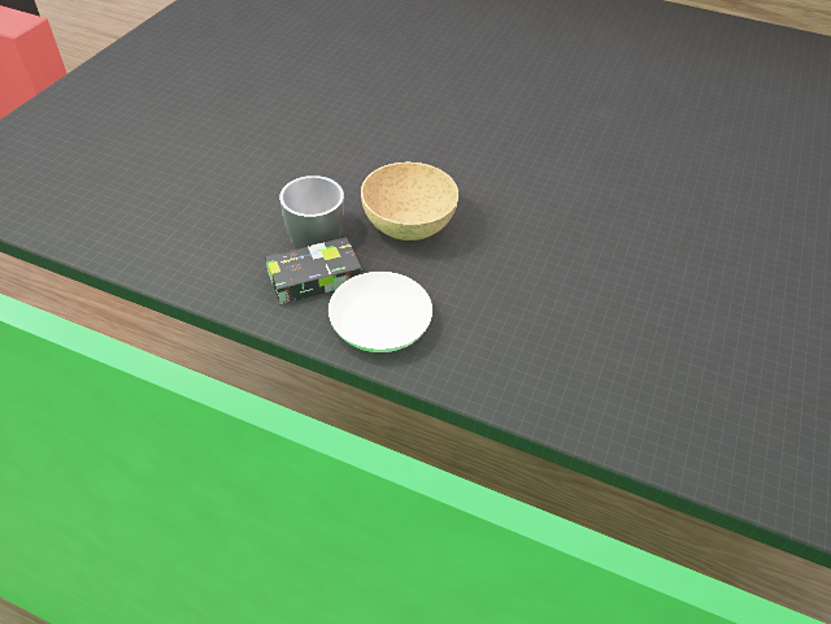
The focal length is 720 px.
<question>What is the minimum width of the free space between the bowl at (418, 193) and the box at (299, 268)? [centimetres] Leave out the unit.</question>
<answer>4.1</answer>
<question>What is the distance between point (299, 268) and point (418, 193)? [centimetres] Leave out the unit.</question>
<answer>23.1</answer>
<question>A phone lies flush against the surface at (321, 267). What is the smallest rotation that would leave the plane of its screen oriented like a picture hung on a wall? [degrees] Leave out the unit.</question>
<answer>90</answer>
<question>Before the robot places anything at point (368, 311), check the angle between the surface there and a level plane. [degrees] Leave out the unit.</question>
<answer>0</answer>
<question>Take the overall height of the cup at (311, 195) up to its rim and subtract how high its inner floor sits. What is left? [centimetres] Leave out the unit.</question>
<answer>6.6</answer>
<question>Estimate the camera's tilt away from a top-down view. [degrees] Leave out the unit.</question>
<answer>42</answer>
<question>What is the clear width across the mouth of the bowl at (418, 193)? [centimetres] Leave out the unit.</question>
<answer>13.1</answer>
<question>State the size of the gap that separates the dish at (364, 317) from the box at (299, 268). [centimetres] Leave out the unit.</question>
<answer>0.6</answer>
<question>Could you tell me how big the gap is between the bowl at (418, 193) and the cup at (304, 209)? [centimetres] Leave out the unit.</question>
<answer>2.4</answer>
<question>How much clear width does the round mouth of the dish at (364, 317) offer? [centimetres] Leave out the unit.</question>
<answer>12.7</answer>
